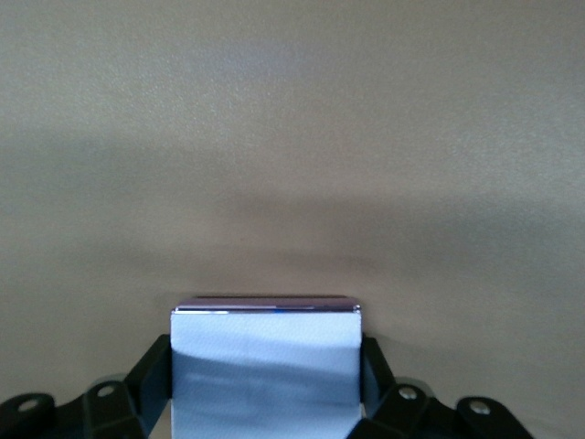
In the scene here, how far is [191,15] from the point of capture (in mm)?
133

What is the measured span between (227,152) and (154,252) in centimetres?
5.2

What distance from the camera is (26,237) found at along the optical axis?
0.148 meters

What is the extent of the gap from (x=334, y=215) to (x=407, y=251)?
0.033 m

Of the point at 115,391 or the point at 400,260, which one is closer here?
the point at 115,391

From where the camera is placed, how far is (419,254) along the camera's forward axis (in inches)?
5.62

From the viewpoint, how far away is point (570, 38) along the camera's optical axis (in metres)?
0.129

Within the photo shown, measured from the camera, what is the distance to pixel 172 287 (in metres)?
0.149

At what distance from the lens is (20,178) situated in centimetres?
14.4

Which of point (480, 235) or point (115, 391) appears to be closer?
point (115, 391)

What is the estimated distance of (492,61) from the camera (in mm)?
131

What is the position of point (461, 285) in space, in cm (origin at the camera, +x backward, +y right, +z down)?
(-14.4, 6.8, 2.7)

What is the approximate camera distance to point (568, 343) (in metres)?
0.146

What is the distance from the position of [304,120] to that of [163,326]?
4.12 inches

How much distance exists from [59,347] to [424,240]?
6.46 inches

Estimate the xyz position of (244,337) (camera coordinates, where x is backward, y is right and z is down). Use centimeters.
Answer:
(-13.4, -1.9, 4.4)

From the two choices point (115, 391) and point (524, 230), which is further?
point (524, 230)

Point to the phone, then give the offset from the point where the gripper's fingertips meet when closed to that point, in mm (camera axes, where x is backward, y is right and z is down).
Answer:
[265, 366], offset (30, 0, -5)
